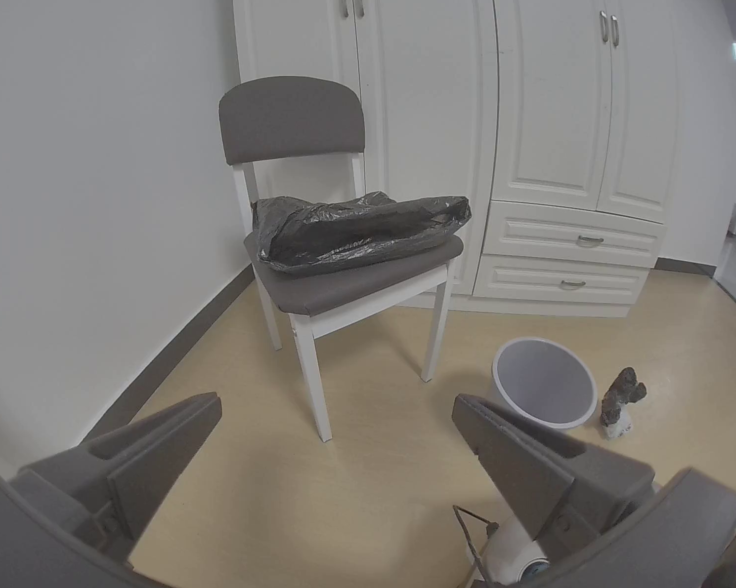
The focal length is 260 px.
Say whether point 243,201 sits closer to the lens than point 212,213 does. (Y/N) Y
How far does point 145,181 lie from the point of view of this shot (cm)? 53.9
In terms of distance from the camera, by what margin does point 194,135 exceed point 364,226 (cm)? 32.0
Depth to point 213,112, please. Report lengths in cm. 76.0
